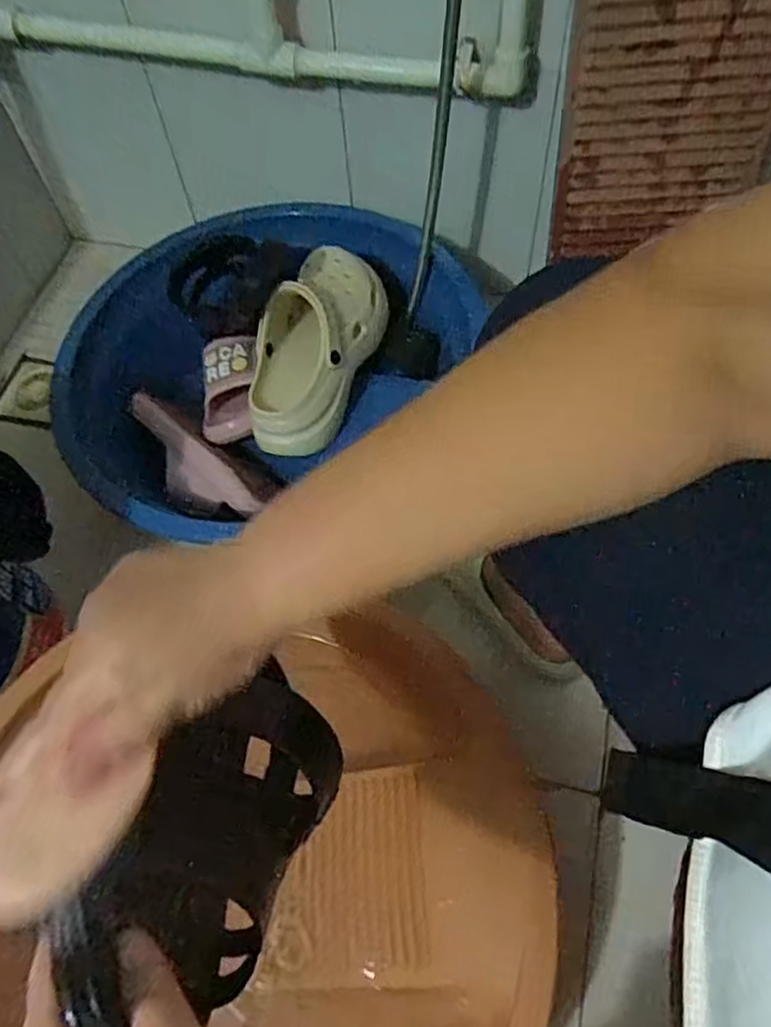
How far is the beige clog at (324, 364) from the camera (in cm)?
77.5
